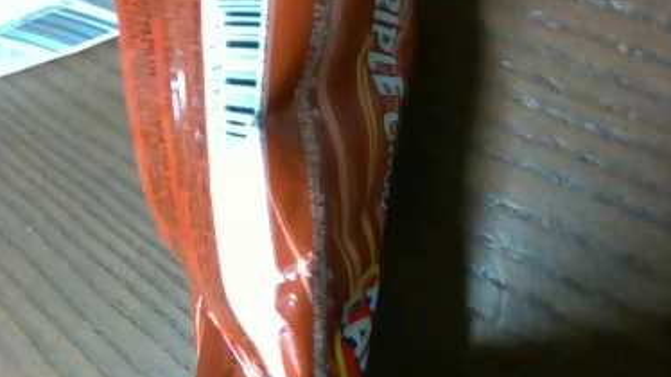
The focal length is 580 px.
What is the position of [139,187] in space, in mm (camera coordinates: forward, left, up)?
(124, 42, 0)

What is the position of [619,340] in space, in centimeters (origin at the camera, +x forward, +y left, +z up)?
(7.8, -3.8, -2.0)

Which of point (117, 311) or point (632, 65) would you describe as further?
point (117, 311)

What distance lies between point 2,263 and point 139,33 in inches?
3.95

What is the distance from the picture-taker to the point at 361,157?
7.9cm

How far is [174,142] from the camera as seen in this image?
0.08 metres

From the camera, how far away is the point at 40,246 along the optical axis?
143 mm

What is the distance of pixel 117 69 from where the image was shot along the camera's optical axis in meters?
0.13

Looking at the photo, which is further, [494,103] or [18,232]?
[18,232]

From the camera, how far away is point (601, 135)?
0.08m

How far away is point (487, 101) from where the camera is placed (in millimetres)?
86

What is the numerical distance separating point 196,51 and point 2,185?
0.332 feet

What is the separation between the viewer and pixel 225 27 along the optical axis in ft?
0.25

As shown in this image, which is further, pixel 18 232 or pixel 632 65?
pixel 18 232

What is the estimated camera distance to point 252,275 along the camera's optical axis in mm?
79

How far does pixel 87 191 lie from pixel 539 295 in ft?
0.33

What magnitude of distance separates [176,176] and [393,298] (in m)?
0.04

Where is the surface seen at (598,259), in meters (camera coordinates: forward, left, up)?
(0.079, -0.035, -0.010)

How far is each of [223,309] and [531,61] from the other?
0.06m

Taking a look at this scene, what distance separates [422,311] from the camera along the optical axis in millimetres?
92

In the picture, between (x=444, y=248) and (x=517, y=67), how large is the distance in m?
0.03
